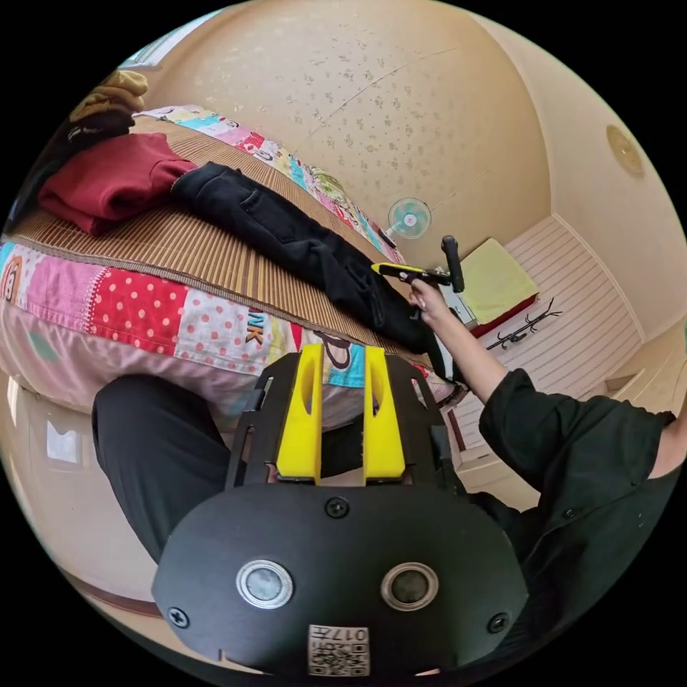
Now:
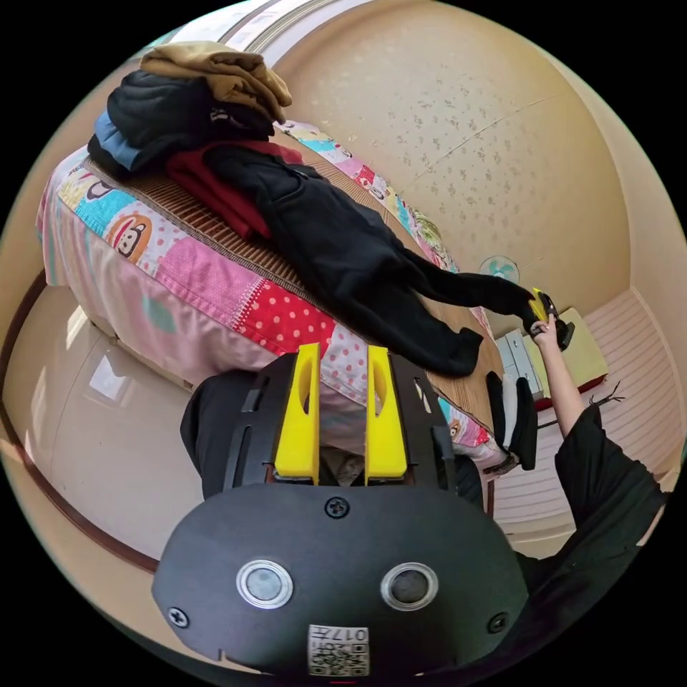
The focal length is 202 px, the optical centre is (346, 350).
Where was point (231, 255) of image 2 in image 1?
[79, 257]
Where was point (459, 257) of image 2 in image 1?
[365, 206]
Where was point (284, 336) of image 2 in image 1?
[131, 322]
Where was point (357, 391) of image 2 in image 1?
[238, 360]
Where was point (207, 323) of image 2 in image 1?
[68, 336]
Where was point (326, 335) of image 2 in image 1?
[178, 305]
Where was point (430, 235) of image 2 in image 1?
[330, 189]
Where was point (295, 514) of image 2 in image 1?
on the gripper
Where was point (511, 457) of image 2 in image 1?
[459, 386]
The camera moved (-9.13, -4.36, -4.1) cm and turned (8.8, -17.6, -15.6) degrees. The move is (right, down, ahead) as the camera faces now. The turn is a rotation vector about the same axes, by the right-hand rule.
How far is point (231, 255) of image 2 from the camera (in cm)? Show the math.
Same point in image 1: (79, 257)
Lens distortion: too large to triangulate
Depth by eye: about 24.4 cm
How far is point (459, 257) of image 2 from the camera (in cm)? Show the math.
Same point in image 1: (365, 206)
Lens distortion: too large to triangulate
Depth by eye: about 183.0 cm
